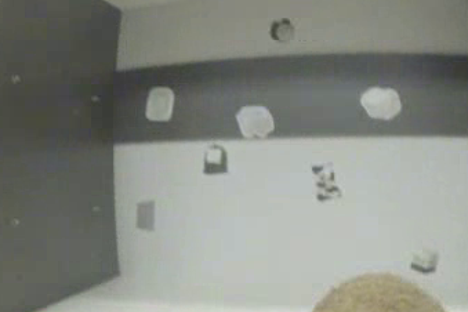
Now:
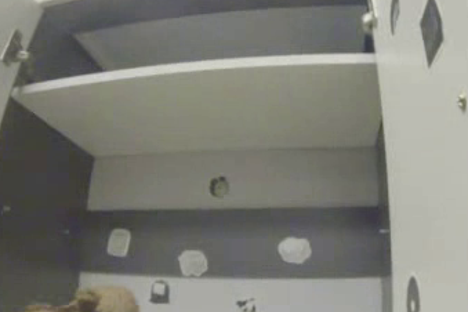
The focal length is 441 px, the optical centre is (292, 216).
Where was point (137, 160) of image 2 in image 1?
[176, 8]
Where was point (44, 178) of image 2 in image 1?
[60, 40]
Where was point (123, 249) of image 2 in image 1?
[166, 112]
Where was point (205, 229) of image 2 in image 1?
[267, 83]
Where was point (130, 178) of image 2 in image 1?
[168, 29]
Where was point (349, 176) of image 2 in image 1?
[443, 18]
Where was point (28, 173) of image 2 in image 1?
[39, 35]
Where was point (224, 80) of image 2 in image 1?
out of view
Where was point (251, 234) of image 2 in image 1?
[326, 85]
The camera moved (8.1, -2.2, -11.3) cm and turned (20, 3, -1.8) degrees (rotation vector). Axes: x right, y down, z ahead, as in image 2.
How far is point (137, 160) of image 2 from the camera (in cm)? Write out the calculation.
Same point in image 1: (176, 8)
Lens distortion: too large to triangulate
Depth by eye ≈ 73.9 cm
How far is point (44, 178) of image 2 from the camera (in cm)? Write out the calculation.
Same point in image 1: (60, 40)
Lens distortion: too large to triangulate
Depth by eye ≈ 58.9 cm
